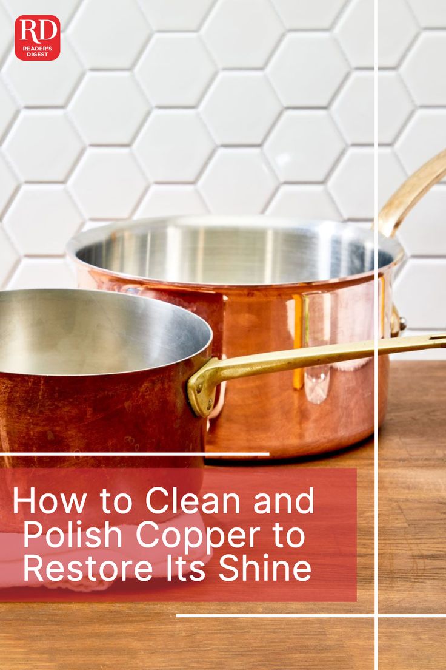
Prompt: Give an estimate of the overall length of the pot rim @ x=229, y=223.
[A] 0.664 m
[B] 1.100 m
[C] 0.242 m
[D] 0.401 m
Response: C

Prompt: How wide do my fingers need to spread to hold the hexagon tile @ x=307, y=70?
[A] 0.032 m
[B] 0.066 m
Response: B

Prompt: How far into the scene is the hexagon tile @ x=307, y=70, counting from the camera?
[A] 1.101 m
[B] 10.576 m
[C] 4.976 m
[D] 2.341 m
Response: A

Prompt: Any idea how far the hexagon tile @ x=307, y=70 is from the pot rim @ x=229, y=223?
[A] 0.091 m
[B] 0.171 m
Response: B

